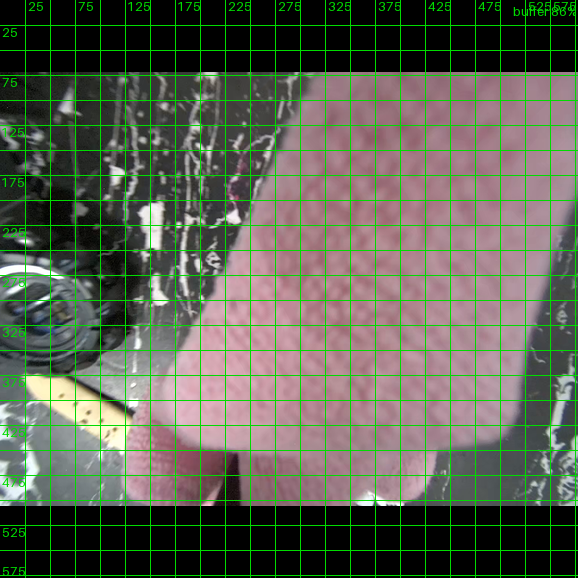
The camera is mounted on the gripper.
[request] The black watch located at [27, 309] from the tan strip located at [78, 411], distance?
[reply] 1.9 in
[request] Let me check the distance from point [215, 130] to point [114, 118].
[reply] 1.7 in
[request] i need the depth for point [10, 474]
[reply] 4.3 in
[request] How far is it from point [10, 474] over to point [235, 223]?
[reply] 6.0 in
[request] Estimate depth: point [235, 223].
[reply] 4.7 in
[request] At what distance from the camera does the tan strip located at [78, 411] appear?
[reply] 4.3 in
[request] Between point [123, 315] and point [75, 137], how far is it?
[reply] 2.9 in
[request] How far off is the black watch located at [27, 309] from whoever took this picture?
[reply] 3.8 in
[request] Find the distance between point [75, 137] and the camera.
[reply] 4.2 in
